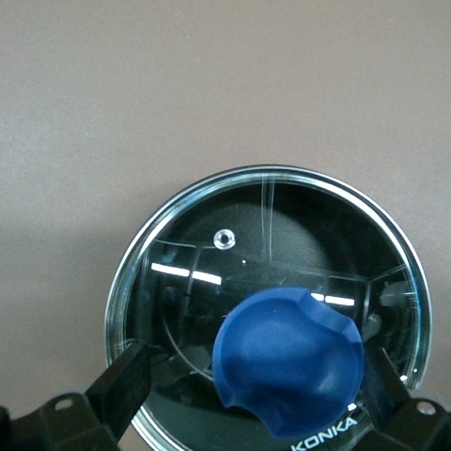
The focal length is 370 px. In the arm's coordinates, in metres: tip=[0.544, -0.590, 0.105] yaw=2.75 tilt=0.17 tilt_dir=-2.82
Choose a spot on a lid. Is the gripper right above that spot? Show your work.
Lid: at (249, 230)
Spot straight below the gripper: (257, 367)
Offset right in the image ≈ 0.003 m
Offset up in the image ≈ 0.064 m
Image right, in the arm's axes = (cos(yaw), sin(yaw)) = (cos(2.75), sin(2.75)) = (-0.924, 0.382)
Image up, in the arm's axes = (-sin(yaw), cos(yaw)) = (-0.382, -0.924)
Move = offset right × image right + offset up × image up = 0.003 × (-0.924, 0.382) + 0.064 × (-0.382, -0.924) = (-0.027, -0.058) m
Goal = tip + move = (0.544, -0.590) + (-0.027, -0.058) = (0.517, -0.648) m
Distance to move = √((-0.027)² + (-0.058)²) = 0.064 m
Lined up (within 0.02 m)? 0.064 ≥ 0.02, so no
